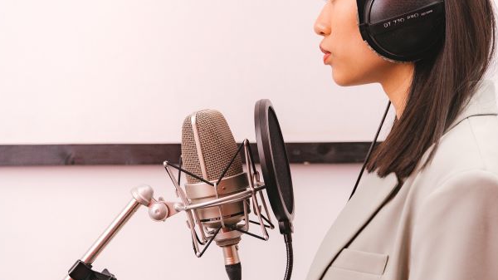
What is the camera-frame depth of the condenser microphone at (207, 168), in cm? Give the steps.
Edges: (201, 110), (232, 264)
True size across the line of sight: about 22.4 cm
Apparent size = sqrt((232 - 201)^2 + (264 - 110)^2) = 157 px
Focal length: about 570 px
Depth = focal length * true size / apparent size = 570 * 22.4 / 157 = 81.3 cm
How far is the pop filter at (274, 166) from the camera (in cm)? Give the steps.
Edges: (261, 99), (288, 233)
True size across the line of sight: about 18.7 cm
Apparent size = sqrt((288 - 261)^2 + (233 - 99)^2) = 137 px
Depth = focal length * true size / apparent size = 570 * 18.7 / 137 = 77.8 cm
